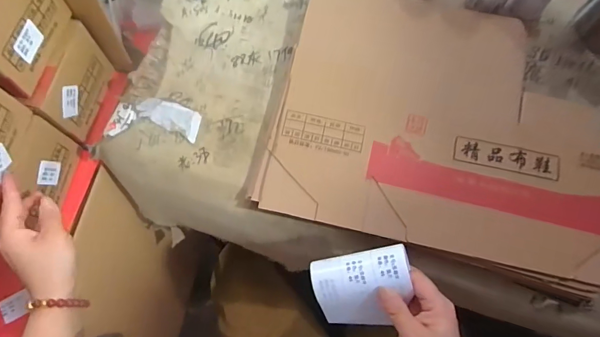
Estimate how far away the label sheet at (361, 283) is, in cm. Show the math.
Opposite edges: (311, 284), (412, 284)
True span ≈ 10.3 cm
Span in the image = 412 − 311 = 101 px
Focal length ≈ 390 px
Depth = focal length × true span ÷ span in the image = 390 × 10.3 ÷ 101 = 39.8 cm
